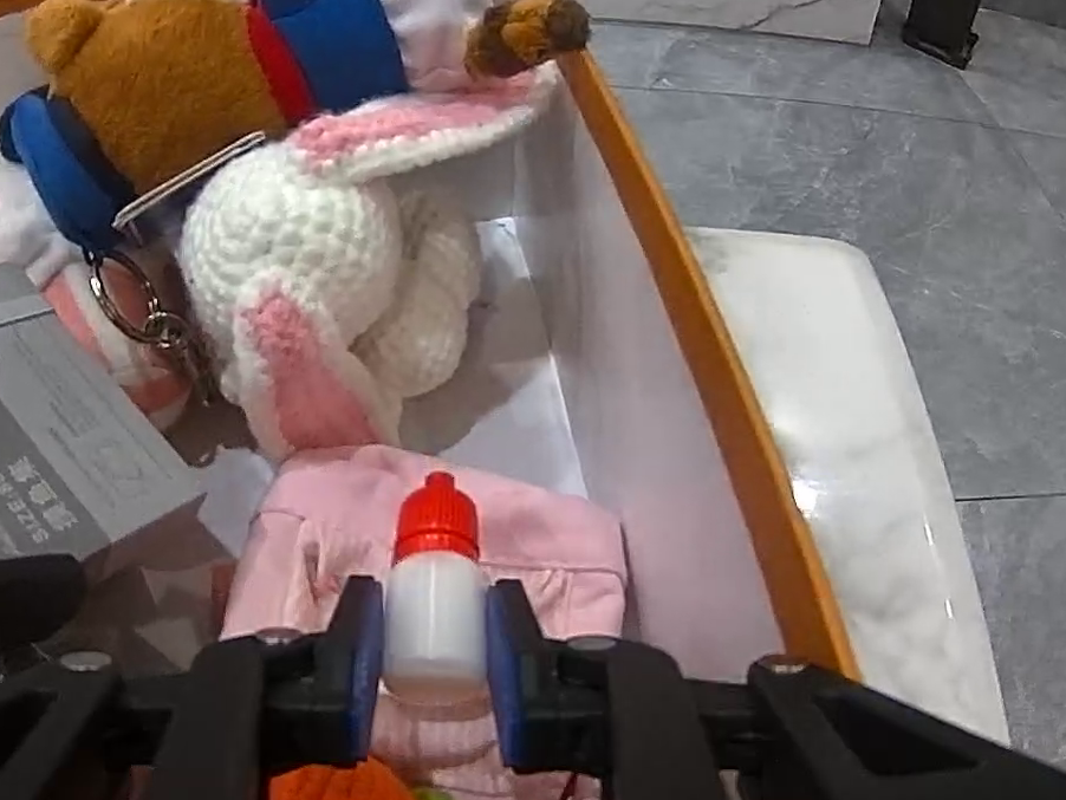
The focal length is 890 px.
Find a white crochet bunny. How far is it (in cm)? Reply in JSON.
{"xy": [331, 286], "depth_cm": 18.2}
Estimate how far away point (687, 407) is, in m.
0.156
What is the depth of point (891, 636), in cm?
22.1
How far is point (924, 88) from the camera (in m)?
1.170
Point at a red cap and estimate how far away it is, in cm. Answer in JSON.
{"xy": [436, 515], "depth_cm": 14.9}
